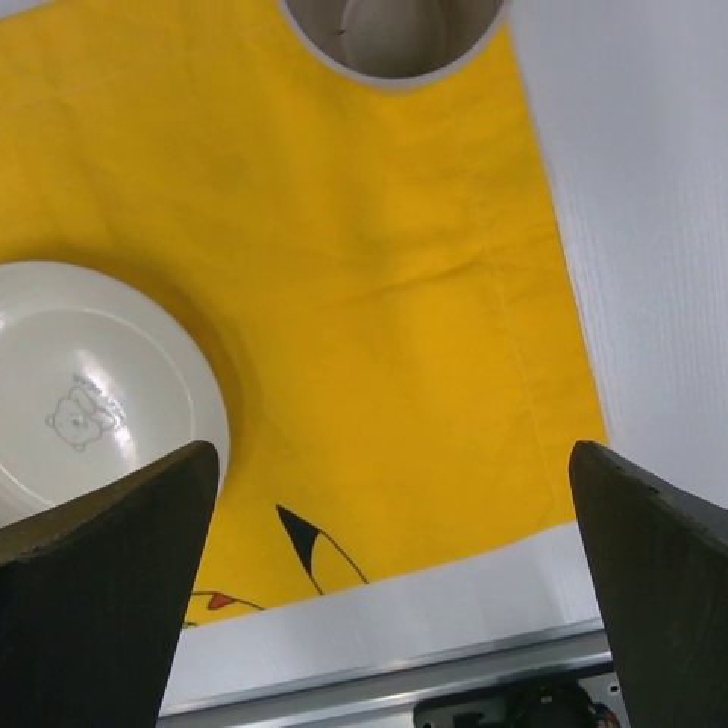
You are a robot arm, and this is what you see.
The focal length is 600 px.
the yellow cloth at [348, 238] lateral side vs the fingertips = left
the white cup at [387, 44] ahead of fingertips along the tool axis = 26.0 cm
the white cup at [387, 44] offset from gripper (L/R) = 0.6 cm to the left
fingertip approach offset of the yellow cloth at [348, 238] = 20.1 cm
